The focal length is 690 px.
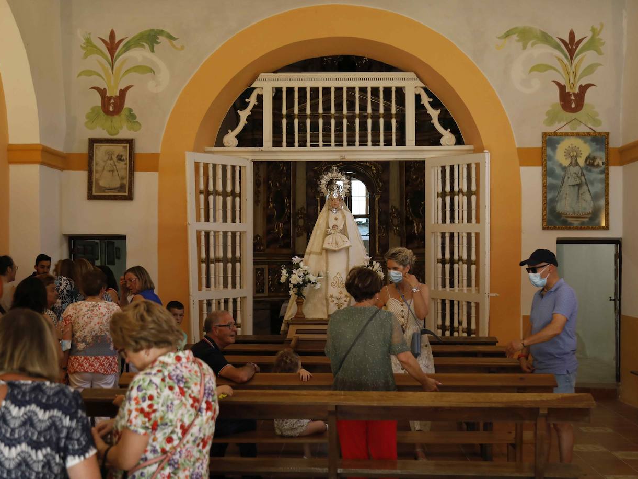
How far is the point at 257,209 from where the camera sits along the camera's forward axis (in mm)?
14422

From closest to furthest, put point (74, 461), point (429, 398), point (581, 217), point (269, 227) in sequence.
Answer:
point (74, 461) < point (429, 398) < point (581, 217) < point (269, 227)

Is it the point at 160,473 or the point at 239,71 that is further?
the point at 239,71

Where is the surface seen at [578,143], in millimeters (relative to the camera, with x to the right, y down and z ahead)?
(3145, -1164, 8479)

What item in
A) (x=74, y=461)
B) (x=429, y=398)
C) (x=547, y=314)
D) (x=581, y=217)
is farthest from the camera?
(x=581, y=217)

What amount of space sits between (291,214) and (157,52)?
21.1ft

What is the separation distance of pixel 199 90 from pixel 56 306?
3.68 m

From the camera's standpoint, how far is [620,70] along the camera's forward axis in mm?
8513

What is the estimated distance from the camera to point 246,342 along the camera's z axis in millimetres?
7536

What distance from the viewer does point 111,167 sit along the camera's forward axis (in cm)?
854

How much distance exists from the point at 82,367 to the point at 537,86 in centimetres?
634

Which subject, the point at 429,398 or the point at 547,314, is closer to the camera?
the point at 429,398

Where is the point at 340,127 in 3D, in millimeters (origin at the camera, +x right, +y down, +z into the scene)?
(445, -2335, 14449)

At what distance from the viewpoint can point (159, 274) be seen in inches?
336

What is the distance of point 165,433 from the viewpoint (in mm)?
2682

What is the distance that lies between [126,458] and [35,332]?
59 centimetres

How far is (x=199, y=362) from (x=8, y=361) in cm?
76

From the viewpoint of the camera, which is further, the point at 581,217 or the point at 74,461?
the point at 581,217

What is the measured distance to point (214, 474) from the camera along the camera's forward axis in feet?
13.6

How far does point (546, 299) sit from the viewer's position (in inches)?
204

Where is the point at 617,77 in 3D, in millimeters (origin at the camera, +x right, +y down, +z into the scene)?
(3637, -1975, 8512)

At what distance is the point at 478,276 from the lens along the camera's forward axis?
27.6 feet

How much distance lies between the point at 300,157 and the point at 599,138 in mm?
3697
